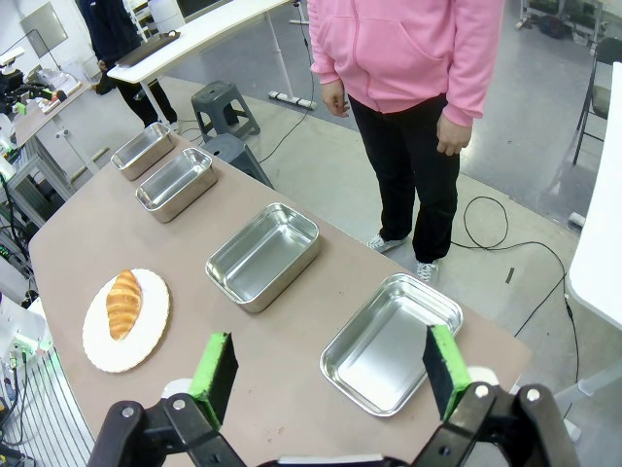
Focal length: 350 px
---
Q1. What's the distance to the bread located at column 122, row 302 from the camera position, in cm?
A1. The camera is 58.5cm from the bread located at column 122, row 302.

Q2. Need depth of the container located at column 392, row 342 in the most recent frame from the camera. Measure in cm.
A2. It's roughly 48.5cm from the lens.

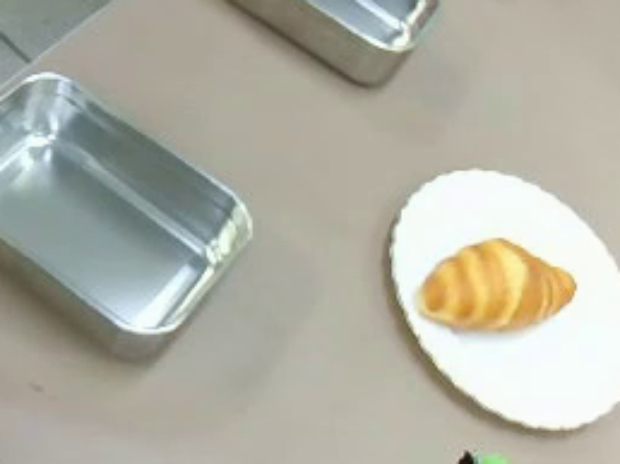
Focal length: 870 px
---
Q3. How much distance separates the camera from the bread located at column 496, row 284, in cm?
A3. Somewhere near 61.0cm.

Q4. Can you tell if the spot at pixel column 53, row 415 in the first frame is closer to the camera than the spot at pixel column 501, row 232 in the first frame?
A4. Yes

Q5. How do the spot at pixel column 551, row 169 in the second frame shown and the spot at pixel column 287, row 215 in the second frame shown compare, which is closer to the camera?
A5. The spot at pixel column 287, row 215 in the second frame shown, it seems.

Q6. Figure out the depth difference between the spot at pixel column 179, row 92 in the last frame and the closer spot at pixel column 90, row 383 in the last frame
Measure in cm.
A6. Approximately 15.8cm.

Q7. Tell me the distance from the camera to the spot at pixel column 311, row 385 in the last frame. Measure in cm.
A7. Looks like 56.6cm.

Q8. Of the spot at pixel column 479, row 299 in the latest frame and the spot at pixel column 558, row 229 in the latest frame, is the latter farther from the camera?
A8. Yes

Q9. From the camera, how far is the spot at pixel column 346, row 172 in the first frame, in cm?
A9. Roughly 204.0cm from the viewpoint.

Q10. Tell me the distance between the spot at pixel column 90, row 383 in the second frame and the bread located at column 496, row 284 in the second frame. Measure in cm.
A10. Roughly 28.8cm in a straight line.

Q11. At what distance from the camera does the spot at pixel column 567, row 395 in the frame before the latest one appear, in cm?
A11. Its depth is about 75.2cm.

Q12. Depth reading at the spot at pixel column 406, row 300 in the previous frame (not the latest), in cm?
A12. Close to 50.4cm.

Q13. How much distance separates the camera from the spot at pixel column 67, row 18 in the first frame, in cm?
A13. Its depth is about 404.4cm.

